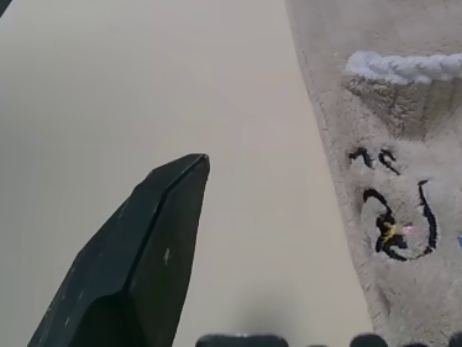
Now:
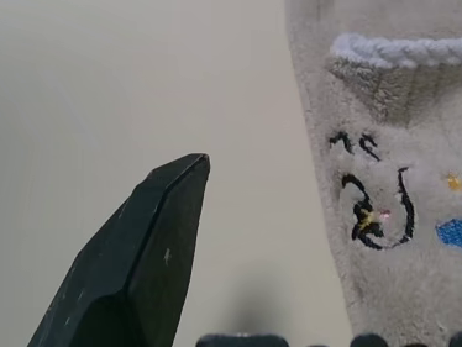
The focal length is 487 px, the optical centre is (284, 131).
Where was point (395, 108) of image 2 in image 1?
[412, 122]
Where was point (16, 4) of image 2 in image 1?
[41, 22]
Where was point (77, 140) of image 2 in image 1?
[99, 153]
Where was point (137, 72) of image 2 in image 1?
[157, 87]
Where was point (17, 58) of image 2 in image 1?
[43, 74]
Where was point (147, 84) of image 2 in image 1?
[167, 99]
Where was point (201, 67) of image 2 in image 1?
[219, 82]
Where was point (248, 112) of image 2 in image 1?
[265, 127]
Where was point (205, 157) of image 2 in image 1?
on the gripper
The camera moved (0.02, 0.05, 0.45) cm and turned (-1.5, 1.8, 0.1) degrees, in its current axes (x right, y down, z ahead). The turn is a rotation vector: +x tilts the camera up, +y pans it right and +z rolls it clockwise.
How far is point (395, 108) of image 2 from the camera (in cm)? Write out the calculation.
In image 1: (412, 122)
Lens distortion: small
Corrected for the turn = (412, 122) rotated by (1.5, -1.8, -0.1) degrees = (396, 109)
Disparity in x = 396 - 395 = 1 px, too small to triangulate
Depth by eye ≈ 18.1 cm
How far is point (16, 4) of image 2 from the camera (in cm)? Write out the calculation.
In image 1: (41, 22)
Lens distortion: small
Corrected for the turn = (41, 22) rotated by (1.5, -1.8, -0.1) degrees = (20, 7)
Disparity in x = 20 - 16 = 4 px, too small to triangulate
Depth by eye ≈ 27.6 cm
